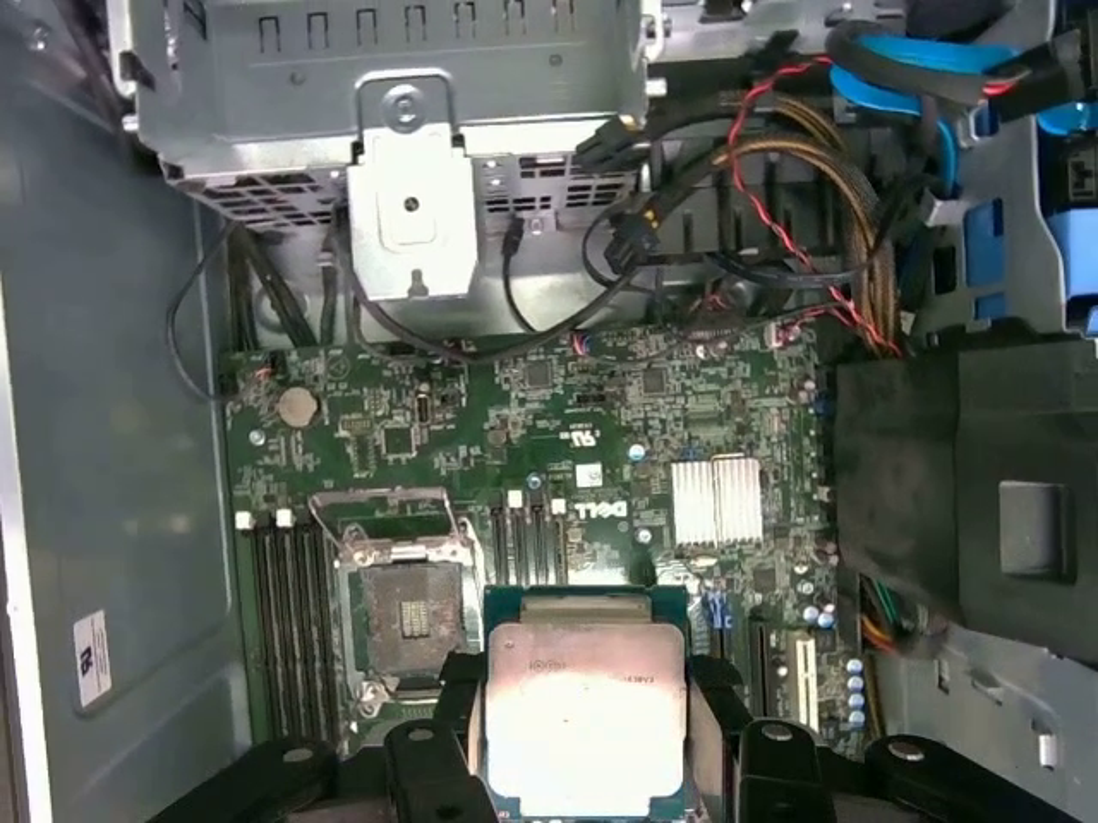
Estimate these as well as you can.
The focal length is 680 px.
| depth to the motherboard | 34.7 cm |
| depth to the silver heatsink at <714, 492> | 34.3 cm |
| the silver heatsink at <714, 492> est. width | 4.4 cm |
